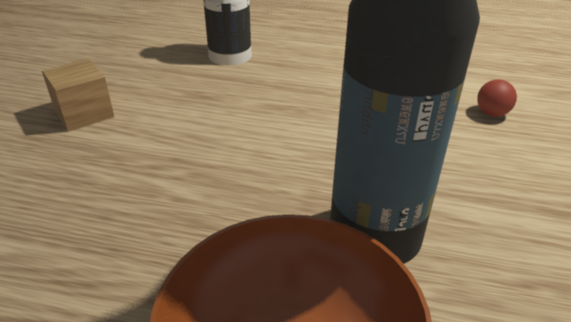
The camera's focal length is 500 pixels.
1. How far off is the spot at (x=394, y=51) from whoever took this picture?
27.5cm
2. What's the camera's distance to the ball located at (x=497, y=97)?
52.3cm
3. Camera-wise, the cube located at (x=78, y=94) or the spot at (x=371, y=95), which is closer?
the spot at (x=371, y=95)
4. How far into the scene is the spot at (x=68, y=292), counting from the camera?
36.0cm
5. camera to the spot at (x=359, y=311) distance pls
33.7cm
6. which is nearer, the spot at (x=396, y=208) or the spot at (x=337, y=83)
the spot at (x=396, y=208)
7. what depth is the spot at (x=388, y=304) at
32.5cm
